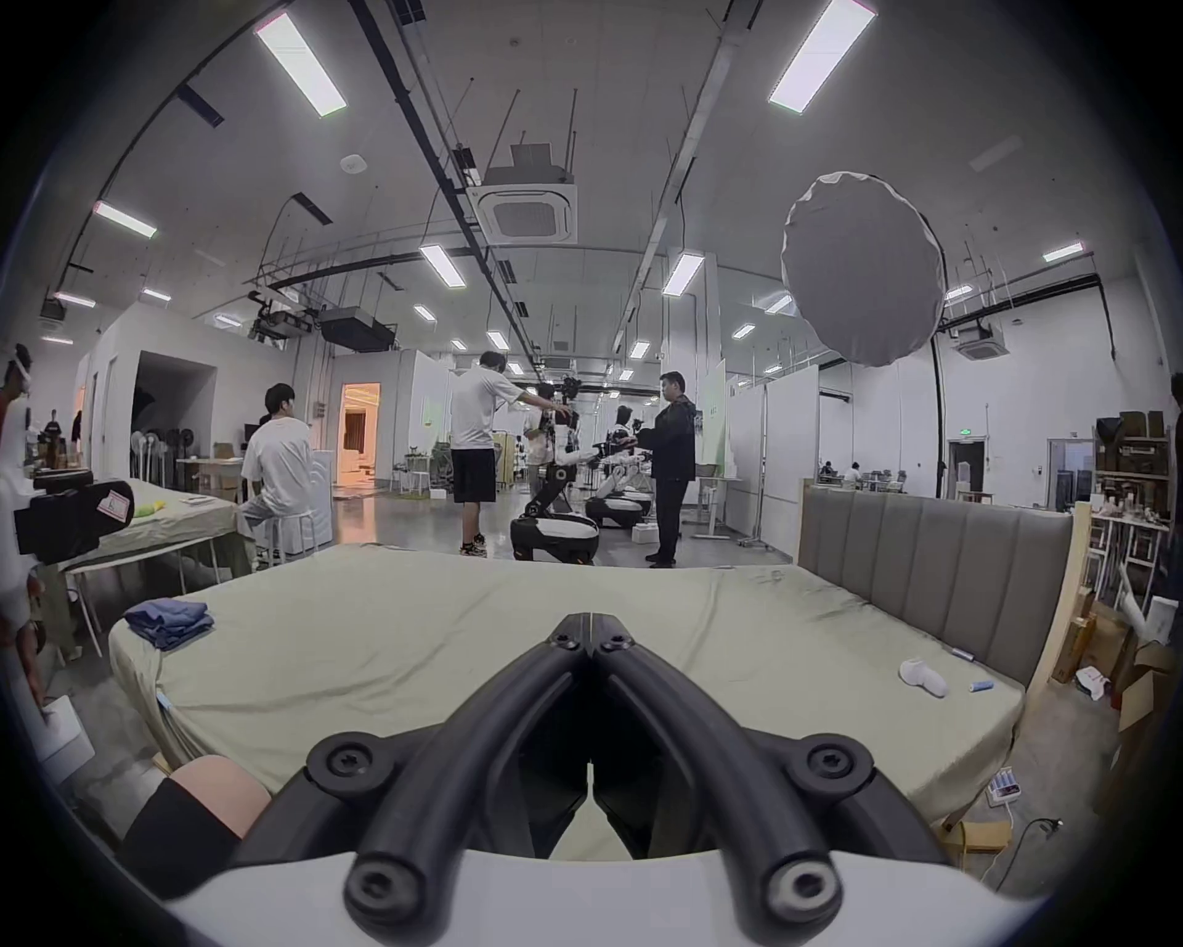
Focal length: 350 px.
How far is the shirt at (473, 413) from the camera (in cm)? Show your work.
Real size ≈ 68.7 cm
Endpoints: (455, 449), (496, 372)
Size in pixels = √((496 − 455)² + (449 − 372)²) = 87 px
Depth = focal length × real size ÷ size in pixels = 350 × 68.7 ÷ 87 = 276.4 cm
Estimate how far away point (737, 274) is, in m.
6.783
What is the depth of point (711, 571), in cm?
128.8
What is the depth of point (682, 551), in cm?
343.7
